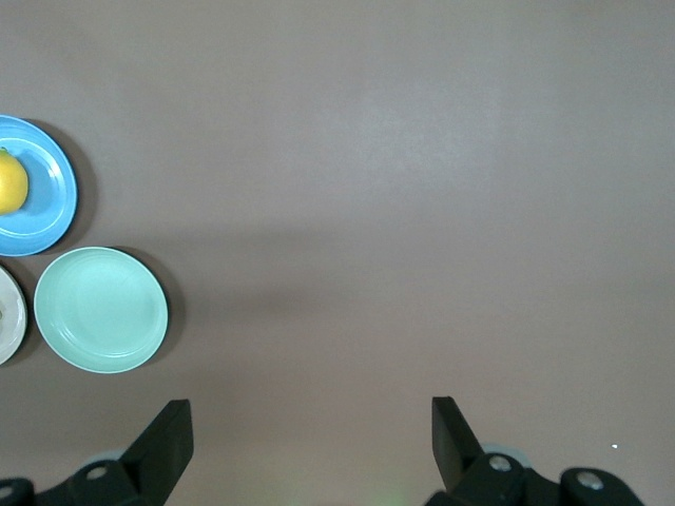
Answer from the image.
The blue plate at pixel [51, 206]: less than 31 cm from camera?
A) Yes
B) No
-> B) No
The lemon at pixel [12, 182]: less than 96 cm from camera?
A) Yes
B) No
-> A) Yes
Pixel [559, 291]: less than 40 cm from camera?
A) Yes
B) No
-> B) No
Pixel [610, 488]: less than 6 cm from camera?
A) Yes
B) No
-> B) No
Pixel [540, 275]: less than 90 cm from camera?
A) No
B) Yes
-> B) Yes
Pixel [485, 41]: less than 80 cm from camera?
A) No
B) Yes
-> B) Yes
